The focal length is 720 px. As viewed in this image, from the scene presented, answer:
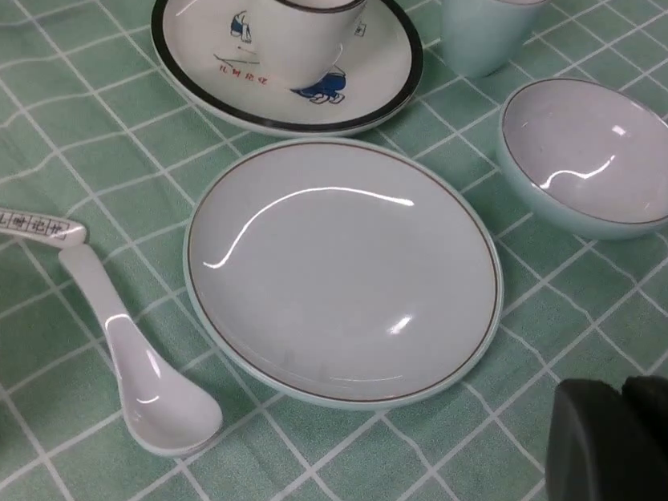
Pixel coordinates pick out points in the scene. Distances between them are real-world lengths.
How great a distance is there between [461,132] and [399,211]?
100mm

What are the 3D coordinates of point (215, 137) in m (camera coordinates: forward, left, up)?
(0.472, 0.077, 0.074)

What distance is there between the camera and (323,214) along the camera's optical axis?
44.3 cm

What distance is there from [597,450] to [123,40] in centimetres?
48.2

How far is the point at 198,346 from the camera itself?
382mm

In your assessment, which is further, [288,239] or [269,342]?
[288,239]

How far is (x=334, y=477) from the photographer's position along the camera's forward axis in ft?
1.169

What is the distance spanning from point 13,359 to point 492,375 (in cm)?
25.3

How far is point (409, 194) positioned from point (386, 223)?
2.5cm

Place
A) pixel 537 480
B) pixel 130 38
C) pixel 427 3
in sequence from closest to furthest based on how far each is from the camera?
pixel 537 480 → pixel 130 38 → pixel 427 3

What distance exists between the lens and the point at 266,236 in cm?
42.5

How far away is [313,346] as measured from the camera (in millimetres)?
388

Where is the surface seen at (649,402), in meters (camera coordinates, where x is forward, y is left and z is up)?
(0.105, -0.045, -0.022)

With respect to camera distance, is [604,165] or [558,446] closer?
[558,446]

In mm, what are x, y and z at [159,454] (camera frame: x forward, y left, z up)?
(323, 78, -91)

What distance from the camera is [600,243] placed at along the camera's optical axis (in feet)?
1.576

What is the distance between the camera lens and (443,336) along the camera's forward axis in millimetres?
402

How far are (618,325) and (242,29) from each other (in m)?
0.326

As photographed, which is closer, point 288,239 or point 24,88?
point 288,239

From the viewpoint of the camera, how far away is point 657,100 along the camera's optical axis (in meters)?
0.583

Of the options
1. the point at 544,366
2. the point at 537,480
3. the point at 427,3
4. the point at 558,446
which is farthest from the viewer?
the point at 427,3

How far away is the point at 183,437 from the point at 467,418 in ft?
0.492

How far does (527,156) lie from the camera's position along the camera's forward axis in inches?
20.23
